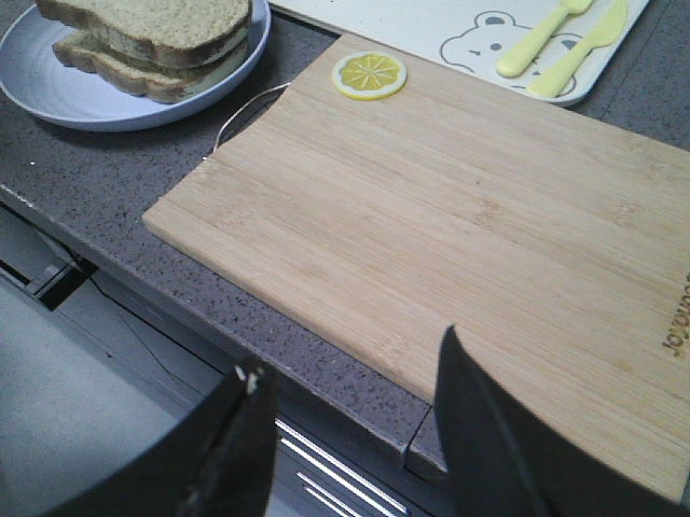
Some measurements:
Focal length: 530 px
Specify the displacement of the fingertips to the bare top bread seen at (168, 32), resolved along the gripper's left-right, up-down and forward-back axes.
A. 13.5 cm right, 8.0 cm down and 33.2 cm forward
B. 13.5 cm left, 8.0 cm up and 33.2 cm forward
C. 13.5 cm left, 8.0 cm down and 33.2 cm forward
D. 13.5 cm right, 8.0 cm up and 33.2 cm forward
B
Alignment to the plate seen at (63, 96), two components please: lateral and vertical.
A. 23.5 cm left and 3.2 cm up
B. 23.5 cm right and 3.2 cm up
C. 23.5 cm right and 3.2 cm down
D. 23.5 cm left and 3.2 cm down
A
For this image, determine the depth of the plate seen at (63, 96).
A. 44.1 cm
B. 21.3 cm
A
